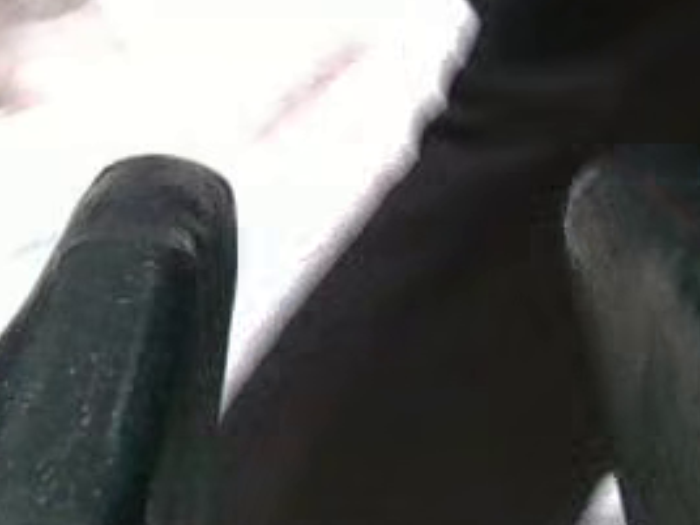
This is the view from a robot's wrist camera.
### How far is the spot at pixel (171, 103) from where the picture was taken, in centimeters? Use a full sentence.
The spot at pixel (171, 103) has a depth from the camera of 116.2cm.

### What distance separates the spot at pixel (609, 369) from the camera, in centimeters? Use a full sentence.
From the viewpoint of this photo, the spot at pixel (609, 369) is 9.2cm away.

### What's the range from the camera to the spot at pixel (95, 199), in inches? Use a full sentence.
The spot at pixel (95, 199) sits 3.5in from the camera.

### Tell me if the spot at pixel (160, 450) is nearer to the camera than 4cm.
No.

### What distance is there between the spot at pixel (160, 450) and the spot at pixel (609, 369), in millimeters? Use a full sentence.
A string stretched from the spot at pixel (160, 450) to the spot at pixel (609, 369) would measure 44mm.

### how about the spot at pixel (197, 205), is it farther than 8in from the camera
No.

